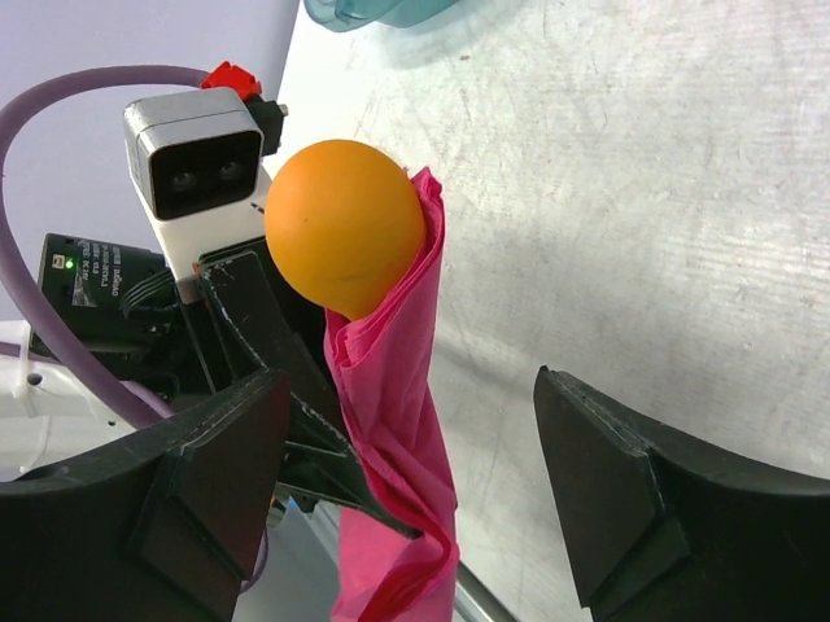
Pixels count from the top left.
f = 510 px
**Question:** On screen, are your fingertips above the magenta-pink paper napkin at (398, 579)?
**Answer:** Yes.

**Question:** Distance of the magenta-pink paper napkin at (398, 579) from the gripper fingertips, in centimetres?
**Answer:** Around 6.8 centimetres.

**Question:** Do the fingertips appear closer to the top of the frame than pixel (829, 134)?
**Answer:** No.

